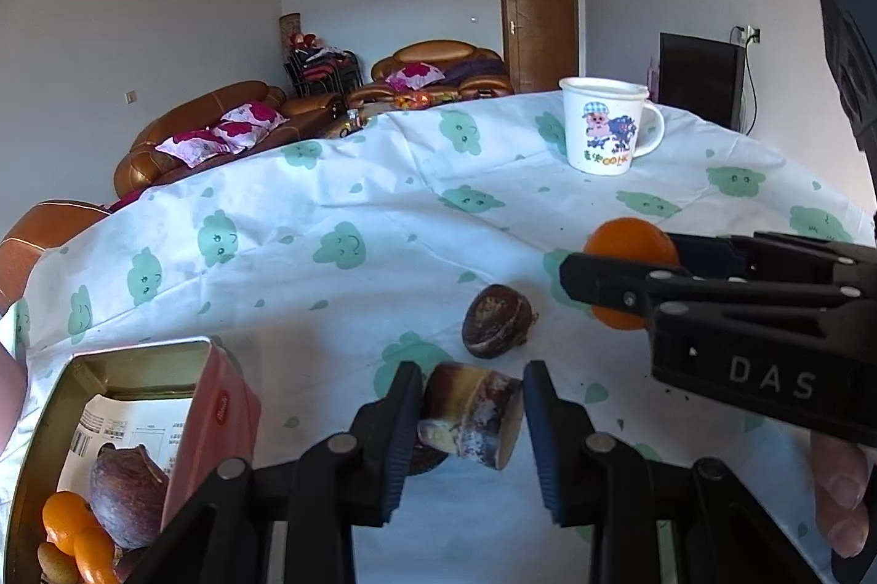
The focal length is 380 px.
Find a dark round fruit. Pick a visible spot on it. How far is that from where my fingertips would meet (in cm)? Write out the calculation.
Where the fingertips would meet: at (471, 375), depth ≈ 13.1 cm
Dark round fruit: at (496, 321), depth ≈ 18.4 cm
Ahead = object depth - fingertip depth = 18.4 - 13.1 = 5.3 cm
Right of the fingertips ≈ 1.2 cm
Down from the fingertips ≈ -1.3 cm
Straight-line distance = √(ahead² + right² + down²) = √(5.3² + 1.2² + (-1.3)²) = 5.6 cm
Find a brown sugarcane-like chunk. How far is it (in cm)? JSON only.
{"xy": [472, 415], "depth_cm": 11.1}
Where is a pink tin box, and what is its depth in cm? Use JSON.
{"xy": [214, 410], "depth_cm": 12.8}
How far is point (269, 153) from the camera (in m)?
0.33
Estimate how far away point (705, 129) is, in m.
0.36
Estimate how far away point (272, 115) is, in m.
2.57
